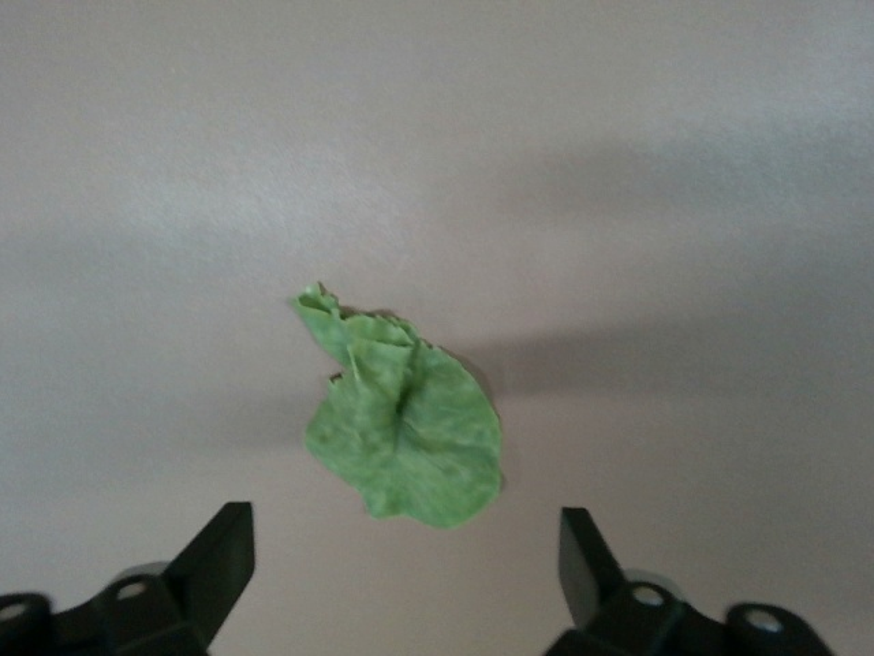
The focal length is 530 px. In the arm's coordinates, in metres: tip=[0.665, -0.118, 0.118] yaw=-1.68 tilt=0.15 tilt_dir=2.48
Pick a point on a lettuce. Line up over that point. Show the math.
Lettuce: pixel (402, 425)
Where the gripper would land: (438, 406)
Offset right in the image ≈ -0.019 m
Offset up in the image ≈ -0.010 m
Image right, in the arm's axes = (cos(yaw), sin(yaw)) = (cos(-1.68), sin(-1.68)) = (-0.109, -0.994)
Image up, in the arm's axes = (-sin(yaw), cos(yaw)) = (0.994, -0.109)
Move = offset right · image right + offset up · image up = -0.019 · (-0.109, -0.994) + (-0.010) · (0.994, -0.109) = (-0.008, 0.020) m
New position = tip + move = (0.665, -0.118) + (-0.008, 0.020) = (0.657, -0.098) m
Distance to move = √((-0.008)² + 0.020²) = 0.022 m
Lined up before the move (within 0.02 m)? 0.022 ≥ 0.02, so no
